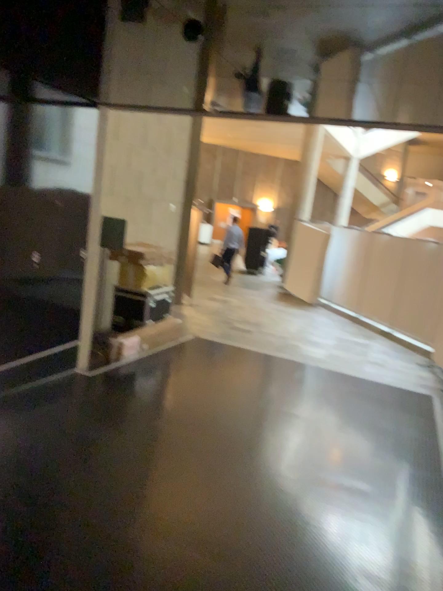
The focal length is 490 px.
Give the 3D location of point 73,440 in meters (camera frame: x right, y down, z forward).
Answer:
(-1.15, 1.14, 3.83)

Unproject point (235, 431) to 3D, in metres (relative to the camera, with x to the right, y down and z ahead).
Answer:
(0.11, 1.23, 4.41)

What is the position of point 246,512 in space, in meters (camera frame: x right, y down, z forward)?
(0.16, 1.42, 3.20)

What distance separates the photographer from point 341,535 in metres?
3.09

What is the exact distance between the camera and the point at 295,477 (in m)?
3.74

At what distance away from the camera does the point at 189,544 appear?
2791 mm

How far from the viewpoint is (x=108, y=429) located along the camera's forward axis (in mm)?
4094

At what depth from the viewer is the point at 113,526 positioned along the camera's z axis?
2842mm

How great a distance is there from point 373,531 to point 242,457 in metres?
1.16

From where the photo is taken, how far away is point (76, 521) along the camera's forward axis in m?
2.83

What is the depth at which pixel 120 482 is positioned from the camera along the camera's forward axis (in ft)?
10.8

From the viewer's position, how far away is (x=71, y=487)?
3176mm

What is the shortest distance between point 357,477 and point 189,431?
143 cm

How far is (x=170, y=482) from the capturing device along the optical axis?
11.2ft
